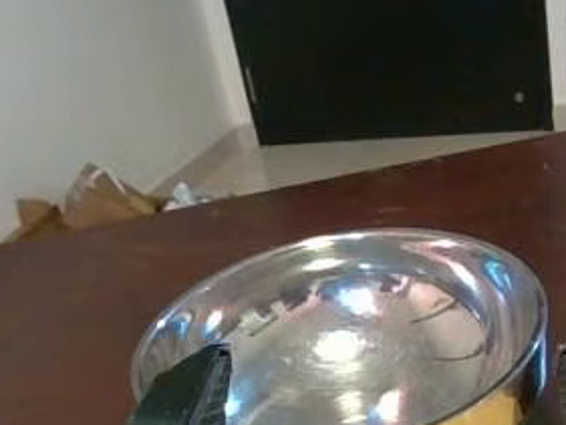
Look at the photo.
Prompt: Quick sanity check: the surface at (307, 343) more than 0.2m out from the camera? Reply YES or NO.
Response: YES

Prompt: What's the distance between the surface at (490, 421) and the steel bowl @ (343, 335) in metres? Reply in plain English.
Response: The actual distance between the surface at (490, 421) and the steel bowl @ (343, 335) is close to 0.106m.

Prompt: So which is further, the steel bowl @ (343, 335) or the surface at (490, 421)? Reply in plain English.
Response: Out of the steel bowl @ (343, 335) and the surface at (490, 421), the one further from the camera is the steel bowl @ (343, 335).

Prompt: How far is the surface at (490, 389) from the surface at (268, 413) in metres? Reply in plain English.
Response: Measured in 3D, the distance from the surface at (490, 389) to the surface at (268, 413) is 0.104m.

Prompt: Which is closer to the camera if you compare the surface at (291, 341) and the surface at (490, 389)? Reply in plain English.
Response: Of the surface at (291, 341) and the surface at (490, 389), the shallower in depth is the surface at (490, 389).

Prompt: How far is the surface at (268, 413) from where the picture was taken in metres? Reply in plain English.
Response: The estimated depth of the surface at (268, 413) from the camera is 0.335m.

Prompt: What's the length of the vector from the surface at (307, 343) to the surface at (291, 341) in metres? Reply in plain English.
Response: Between the surface at (307, 343) and the surface at (291, 341), the distance is 0.008m.

